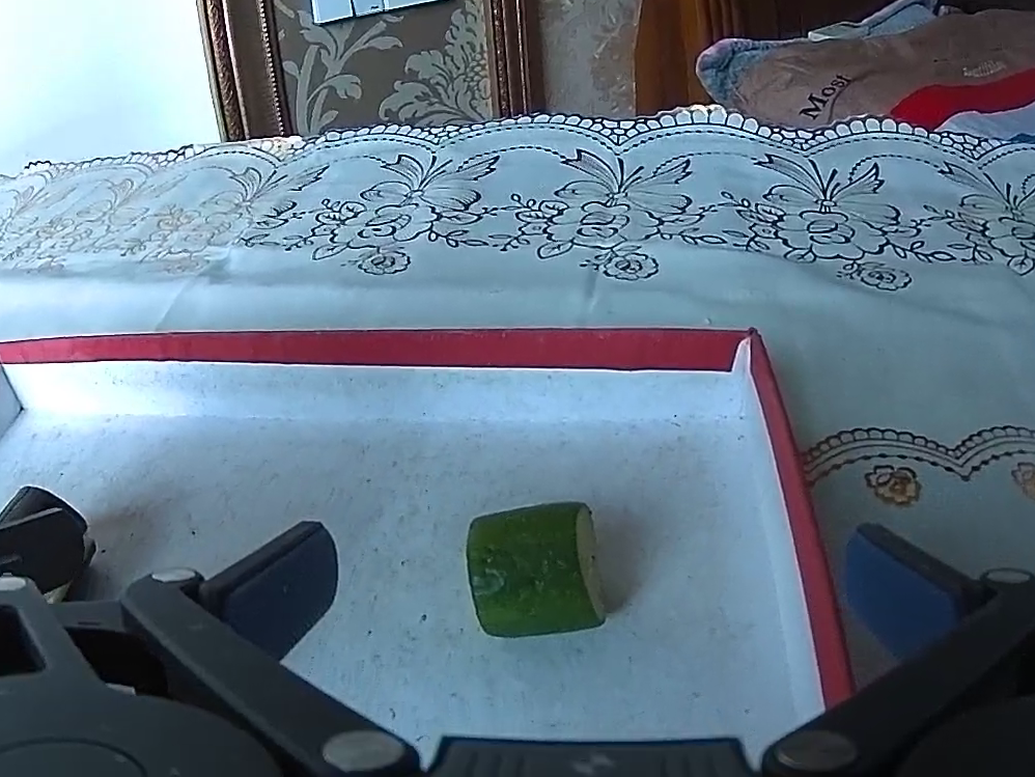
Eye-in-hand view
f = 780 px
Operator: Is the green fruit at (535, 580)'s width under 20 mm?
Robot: No.
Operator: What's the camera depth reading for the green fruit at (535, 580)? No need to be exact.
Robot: 174 mm.
